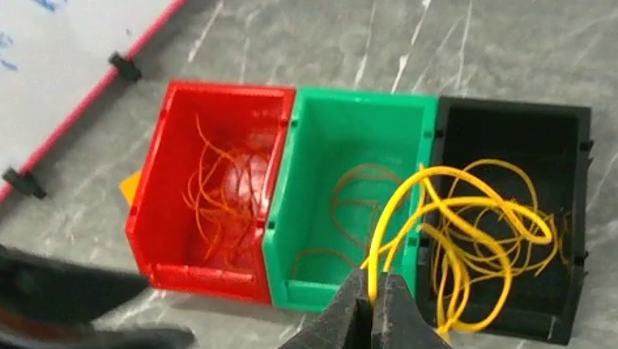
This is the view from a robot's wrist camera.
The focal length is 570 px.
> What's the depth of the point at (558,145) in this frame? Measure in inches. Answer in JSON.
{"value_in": 18.4}
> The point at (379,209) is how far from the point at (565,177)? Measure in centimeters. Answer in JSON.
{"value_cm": 16.6}
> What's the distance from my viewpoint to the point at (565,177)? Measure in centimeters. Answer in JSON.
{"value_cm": 45.7}
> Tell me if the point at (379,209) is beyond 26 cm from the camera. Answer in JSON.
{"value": true}
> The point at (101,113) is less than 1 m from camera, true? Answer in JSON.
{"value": true}
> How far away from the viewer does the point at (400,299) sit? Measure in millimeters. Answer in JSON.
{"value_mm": 116}
